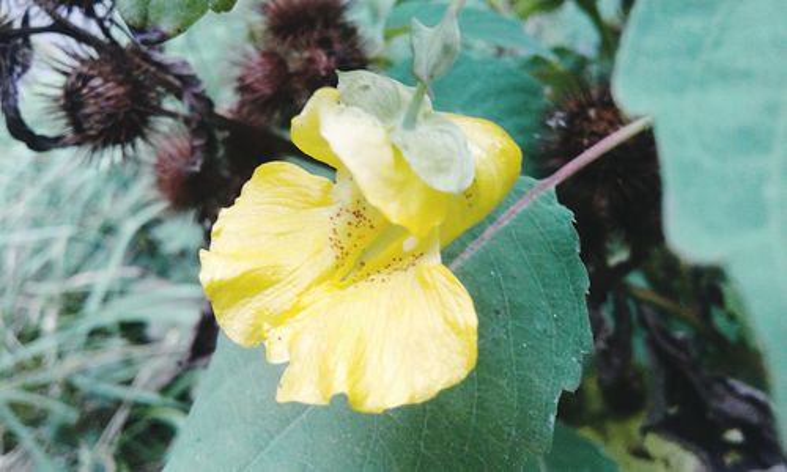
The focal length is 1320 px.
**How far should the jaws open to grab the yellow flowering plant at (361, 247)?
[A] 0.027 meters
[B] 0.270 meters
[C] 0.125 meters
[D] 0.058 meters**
A

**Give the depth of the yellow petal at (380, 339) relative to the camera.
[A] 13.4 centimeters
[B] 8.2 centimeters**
A

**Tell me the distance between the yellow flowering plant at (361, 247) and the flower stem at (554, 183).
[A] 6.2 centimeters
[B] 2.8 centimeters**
B

